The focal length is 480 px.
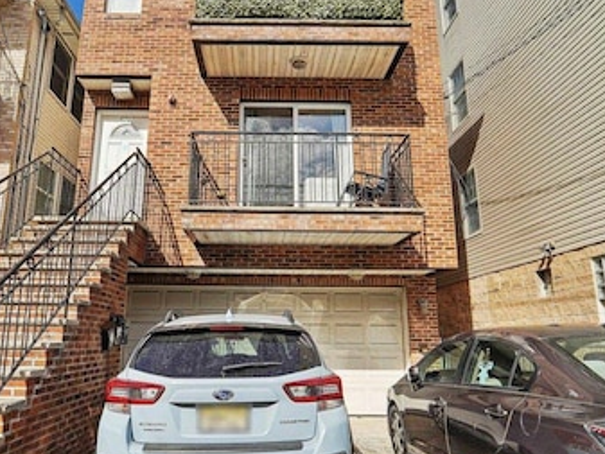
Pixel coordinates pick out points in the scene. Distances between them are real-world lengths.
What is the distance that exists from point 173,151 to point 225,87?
1.57 metres

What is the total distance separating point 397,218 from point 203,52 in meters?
4.31

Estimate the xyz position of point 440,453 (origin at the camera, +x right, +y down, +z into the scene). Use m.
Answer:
(1.17, 1.95, 4.20)

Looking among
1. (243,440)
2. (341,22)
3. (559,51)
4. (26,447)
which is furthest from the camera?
(559,51)

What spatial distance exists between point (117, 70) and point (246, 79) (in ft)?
7.83

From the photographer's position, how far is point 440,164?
8.52m

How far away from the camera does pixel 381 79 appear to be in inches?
352

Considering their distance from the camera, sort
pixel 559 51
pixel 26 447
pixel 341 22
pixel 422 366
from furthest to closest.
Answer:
pixel 559 51 → pixel 341 22 → pixel 422 366 → pixel 26 447

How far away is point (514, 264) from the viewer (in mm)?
10611

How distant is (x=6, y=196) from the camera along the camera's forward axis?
9.13m

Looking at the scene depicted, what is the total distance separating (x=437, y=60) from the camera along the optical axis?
30.1 ft

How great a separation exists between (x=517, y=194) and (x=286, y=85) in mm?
5596

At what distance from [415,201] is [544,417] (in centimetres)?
517

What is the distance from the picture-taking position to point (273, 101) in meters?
8.84

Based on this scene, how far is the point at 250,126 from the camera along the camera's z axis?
8785 millimetres

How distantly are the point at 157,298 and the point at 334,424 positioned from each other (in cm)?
574

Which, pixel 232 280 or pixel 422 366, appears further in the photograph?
pixel 232 280

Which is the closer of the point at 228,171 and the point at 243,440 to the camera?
the point at 243,440

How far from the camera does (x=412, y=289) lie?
848 cm

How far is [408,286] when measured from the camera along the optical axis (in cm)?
848

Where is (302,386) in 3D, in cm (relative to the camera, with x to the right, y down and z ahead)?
(-1, 109, 326)

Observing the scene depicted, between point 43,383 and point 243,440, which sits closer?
point 243,440

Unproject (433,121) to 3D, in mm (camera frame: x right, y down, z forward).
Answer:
(2308, -1895, 8796)
